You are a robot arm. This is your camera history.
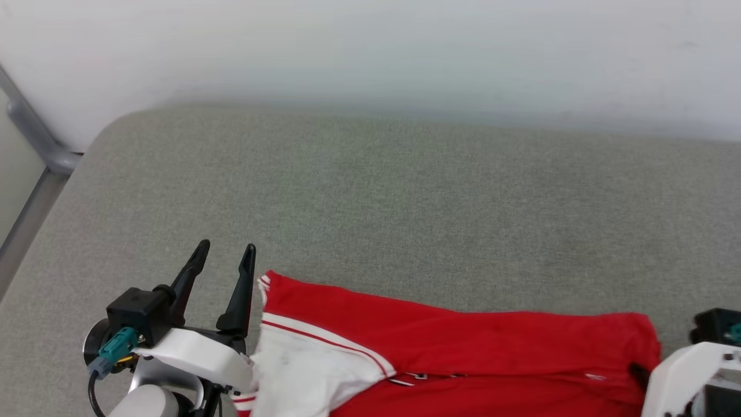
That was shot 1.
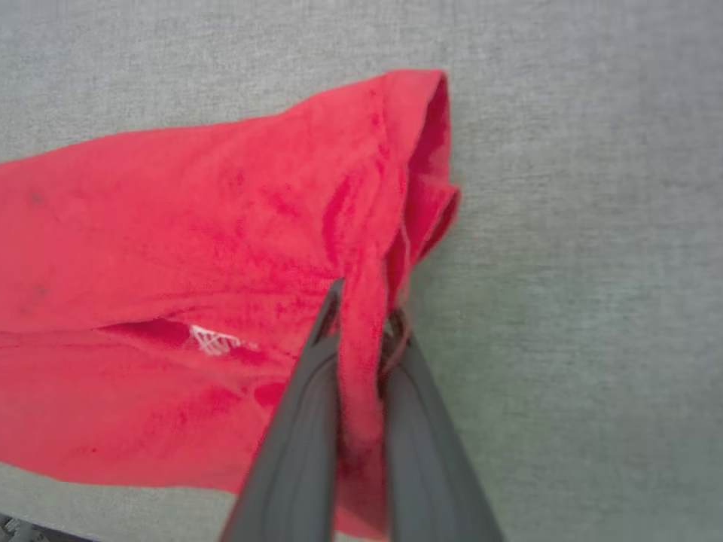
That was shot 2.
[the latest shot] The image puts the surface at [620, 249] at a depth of 0.120 metres.
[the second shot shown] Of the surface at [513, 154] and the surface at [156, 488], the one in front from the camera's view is the surface at [513, 154].
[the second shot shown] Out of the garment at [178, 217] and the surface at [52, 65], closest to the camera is the garment at [178, 217].
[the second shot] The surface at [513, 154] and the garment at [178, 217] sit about 0.125 metres from each other.
